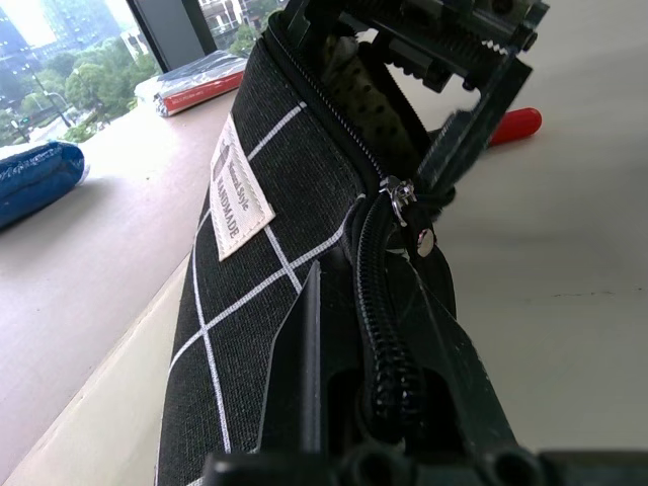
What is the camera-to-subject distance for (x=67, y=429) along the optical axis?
0.175 metres

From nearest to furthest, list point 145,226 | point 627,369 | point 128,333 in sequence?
point 627,369 < point 128,333 < point 145,226

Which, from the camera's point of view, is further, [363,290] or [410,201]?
[410,201]

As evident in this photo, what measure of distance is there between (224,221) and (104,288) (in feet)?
0.502

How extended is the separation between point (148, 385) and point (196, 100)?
46.5 centimetres

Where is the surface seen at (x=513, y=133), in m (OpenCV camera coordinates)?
(0.111, -0.065, 0.233)

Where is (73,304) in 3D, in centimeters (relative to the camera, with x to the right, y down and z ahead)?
(-15.9, 3.8, 25.2)

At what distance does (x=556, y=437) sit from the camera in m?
0.117

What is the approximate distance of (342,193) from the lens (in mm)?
107

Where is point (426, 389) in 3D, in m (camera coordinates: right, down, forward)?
(0.016, 0.022, 0.062)

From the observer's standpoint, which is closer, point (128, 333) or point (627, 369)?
point (627, 369)

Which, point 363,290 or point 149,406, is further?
point 149,406

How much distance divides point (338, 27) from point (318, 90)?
0.104ft

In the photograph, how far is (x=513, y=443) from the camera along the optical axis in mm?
57

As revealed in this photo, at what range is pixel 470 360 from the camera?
0.066 meters

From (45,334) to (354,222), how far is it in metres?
0.231

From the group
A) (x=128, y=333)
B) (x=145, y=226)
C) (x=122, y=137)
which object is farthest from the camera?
(x=122, y=137)

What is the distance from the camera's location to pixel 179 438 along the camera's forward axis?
0.127m

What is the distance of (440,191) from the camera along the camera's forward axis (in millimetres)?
104

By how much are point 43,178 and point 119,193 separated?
3.58 inches

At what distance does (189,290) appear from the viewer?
0.160 metres

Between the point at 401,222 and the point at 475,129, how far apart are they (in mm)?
35

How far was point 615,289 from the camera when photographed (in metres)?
0.147
